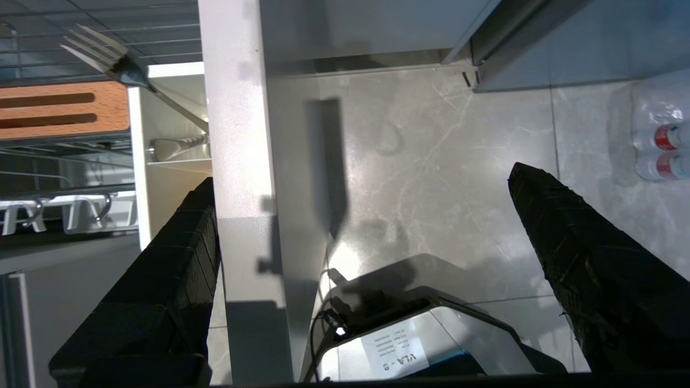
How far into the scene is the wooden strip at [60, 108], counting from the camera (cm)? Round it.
29 centimeters
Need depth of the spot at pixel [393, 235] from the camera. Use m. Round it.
0.86 meters
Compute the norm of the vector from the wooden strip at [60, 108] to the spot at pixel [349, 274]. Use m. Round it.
0.68 meters
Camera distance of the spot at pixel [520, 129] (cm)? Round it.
85 centimeters
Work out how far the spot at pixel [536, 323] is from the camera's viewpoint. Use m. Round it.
0.87 meters
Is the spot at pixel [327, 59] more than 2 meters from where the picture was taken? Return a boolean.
false
